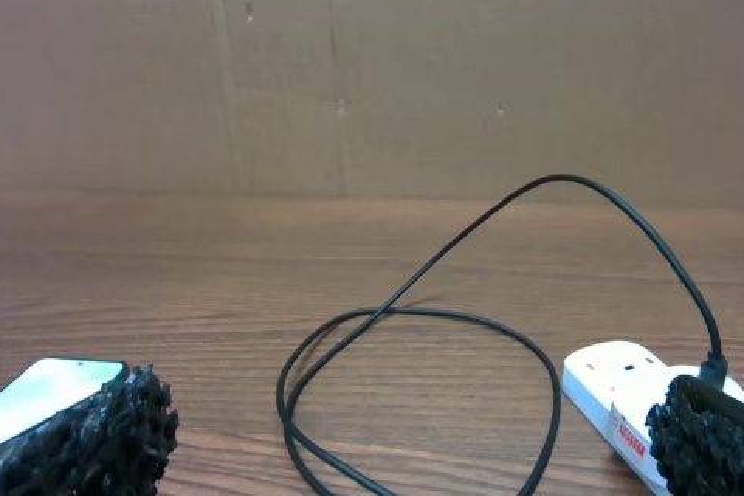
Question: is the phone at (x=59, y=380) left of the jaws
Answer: Yes.

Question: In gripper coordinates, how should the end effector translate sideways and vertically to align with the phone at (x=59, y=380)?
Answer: The gripper should go 25.5 centimeters left and 17.9 centimeters down.

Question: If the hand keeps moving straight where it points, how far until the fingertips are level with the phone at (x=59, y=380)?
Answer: Something like 19.6 centimeters.

